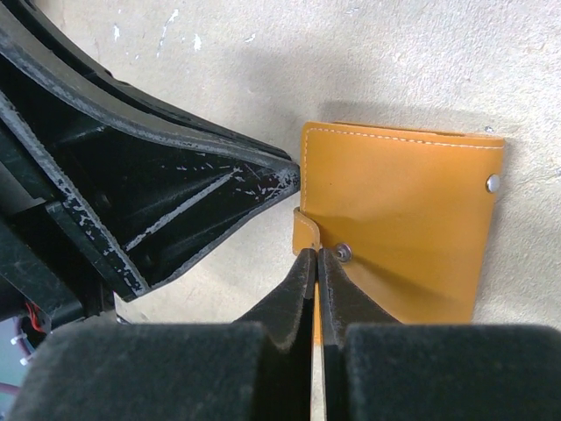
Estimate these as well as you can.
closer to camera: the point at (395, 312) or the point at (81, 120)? point at (81, 120)
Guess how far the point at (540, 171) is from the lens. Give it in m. 0.124
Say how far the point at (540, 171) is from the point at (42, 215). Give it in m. 0.160
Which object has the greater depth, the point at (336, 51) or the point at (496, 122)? point at (336, 51)
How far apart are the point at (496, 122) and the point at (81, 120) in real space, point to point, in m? 0.134
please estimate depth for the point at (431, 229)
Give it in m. 0.135
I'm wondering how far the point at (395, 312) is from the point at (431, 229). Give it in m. 0.039
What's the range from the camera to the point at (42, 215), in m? 0.116
